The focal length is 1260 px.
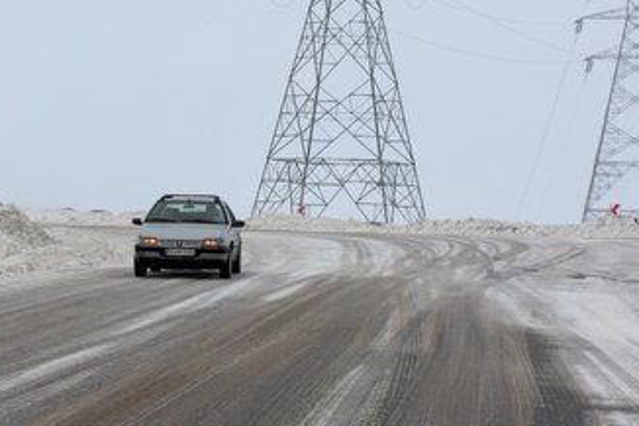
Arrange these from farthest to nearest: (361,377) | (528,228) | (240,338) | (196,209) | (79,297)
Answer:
(528,228)
(196,209)
(79,297)
(240,338)
(361,377)

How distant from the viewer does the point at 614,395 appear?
35.3ft

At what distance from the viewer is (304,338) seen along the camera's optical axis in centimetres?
1409

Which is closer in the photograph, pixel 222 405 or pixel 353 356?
pixel 222 405

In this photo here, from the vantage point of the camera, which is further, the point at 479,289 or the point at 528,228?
the point at 528,228

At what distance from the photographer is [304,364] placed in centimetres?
1201

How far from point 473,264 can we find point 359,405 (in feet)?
63.8

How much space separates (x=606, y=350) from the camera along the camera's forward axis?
1401cm

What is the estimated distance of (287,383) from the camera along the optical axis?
10758 millimetres

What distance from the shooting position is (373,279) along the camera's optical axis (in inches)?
925

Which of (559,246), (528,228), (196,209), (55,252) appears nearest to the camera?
(196,209)

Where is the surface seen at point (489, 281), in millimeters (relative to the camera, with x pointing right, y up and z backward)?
(3140, -1270, -23940)

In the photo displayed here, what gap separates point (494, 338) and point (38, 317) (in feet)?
18.4

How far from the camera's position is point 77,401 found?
956 centimetres

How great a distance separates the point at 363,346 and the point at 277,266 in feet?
45.5

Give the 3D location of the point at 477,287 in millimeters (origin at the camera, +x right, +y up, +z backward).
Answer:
(2742, -1295, -22463)

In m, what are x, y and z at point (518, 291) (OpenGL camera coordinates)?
(3.36, -1.32, -21.89)

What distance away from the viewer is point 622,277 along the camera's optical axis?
85.7 ft

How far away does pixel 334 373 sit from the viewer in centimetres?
1144

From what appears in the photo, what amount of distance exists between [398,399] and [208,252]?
13.8m

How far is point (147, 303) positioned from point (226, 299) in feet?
4.56

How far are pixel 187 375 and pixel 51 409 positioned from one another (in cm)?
198

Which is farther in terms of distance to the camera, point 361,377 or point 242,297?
point 242,297
